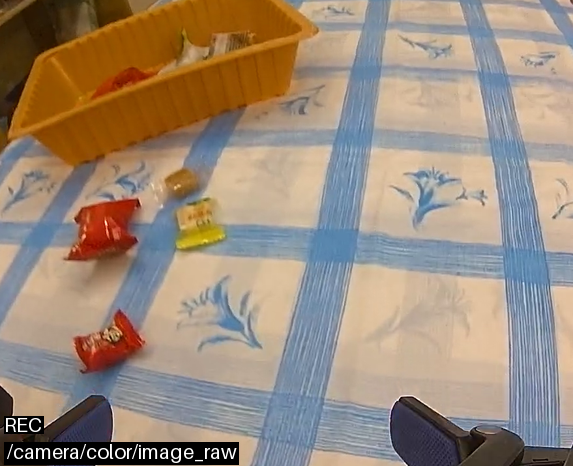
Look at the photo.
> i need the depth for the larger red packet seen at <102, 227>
308 millimeters
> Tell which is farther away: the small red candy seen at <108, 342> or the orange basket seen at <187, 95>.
the orange basket
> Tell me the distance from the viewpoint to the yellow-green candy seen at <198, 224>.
319 millimeters
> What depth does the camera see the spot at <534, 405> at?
210 millimeters
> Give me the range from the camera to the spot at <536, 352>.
229 millimeters
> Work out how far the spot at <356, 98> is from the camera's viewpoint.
415 millimeters
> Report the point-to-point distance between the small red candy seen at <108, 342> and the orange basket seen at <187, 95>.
230 millimeters
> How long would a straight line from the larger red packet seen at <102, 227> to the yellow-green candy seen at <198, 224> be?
64 millimeters
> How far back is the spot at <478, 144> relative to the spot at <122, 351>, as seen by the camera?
88 millimeters
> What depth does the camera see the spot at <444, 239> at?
291 millimeters
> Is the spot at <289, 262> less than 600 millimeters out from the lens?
yes
